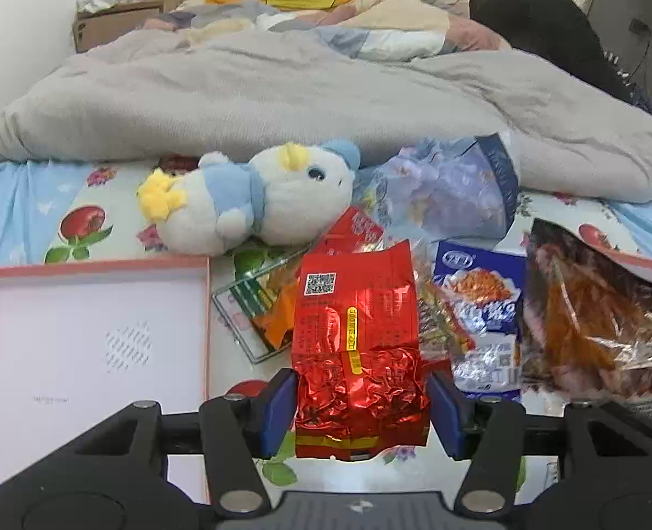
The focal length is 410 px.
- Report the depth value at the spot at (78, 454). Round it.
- 7 cm.
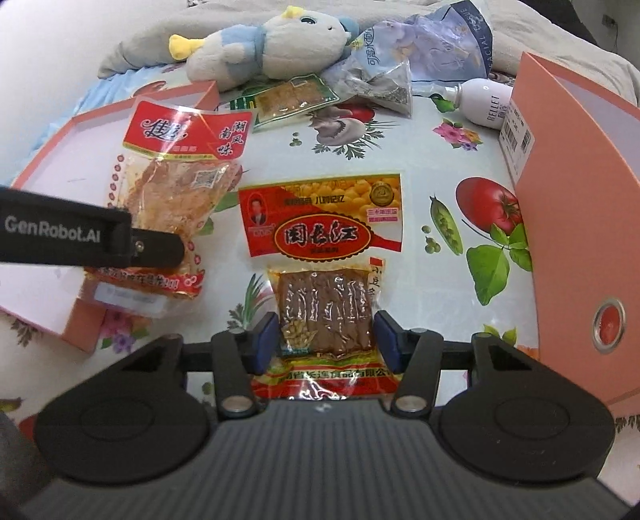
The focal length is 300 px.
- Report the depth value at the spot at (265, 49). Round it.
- 32 cm.
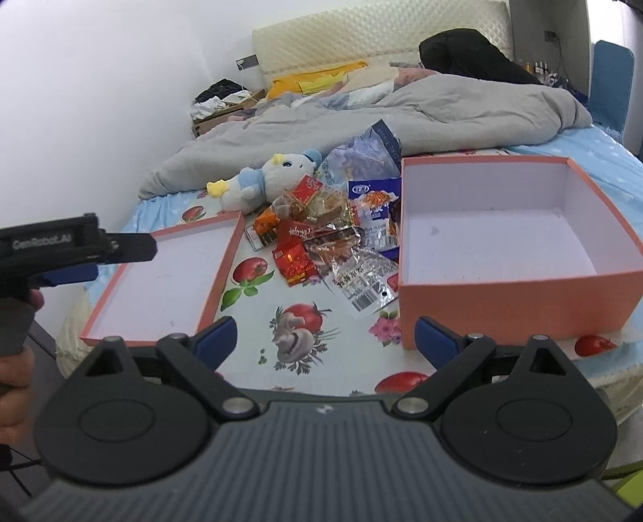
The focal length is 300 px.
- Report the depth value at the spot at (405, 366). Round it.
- 33 cm.
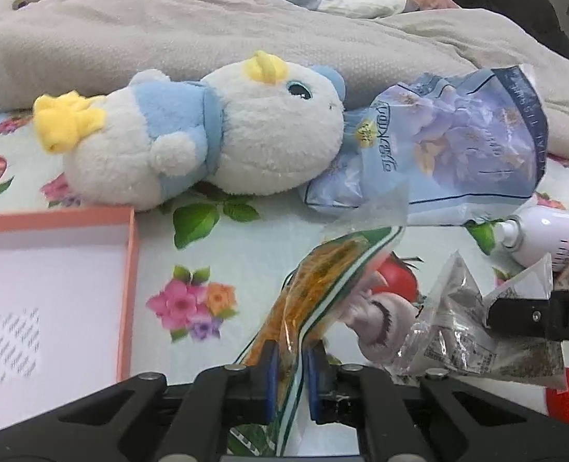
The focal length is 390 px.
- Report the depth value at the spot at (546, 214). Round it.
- 28 cm.
